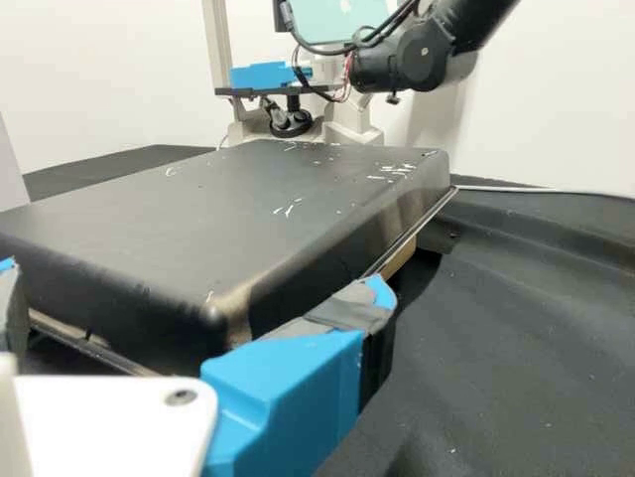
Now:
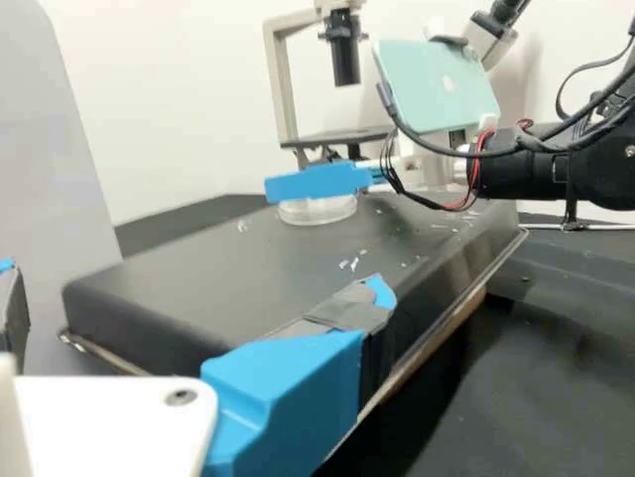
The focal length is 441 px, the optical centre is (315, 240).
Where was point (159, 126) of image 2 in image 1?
[77, 65]
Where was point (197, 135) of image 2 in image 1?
[122, 78]
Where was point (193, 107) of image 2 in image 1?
[117, 46]
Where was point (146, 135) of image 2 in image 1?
[61, 74]
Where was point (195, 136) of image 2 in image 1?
[120, 79]
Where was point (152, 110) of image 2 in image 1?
[68, 46]
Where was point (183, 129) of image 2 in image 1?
[105, 70]
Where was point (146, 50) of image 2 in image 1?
out of view
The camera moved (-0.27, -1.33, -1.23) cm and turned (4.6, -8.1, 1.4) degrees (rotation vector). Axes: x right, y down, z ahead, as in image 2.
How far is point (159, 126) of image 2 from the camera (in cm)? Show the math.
Same point in image 1: (77, 65)
Lens distortion: small
With the camera's turn undone = (77, 65) rotated by (-4.6, 8.1, -1.4) degrees = (154, 119)
Disparity in y = 119 - 126 = -7 px, too small to triangulate
Depth by eye ≈ 113.3 cm
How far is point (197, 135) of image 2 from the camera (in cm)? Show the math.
Same point in image 1: (122, 78)
Lens distortion: small
With the camera's turn undone = (122, 78) rotated by (-4.6, 8.1, -1.4) degrees = (193, 128)
Disparity in y = 128 - 135 = -7 px, too small to triangulate
Depth by eye ≈ 118.3 cm
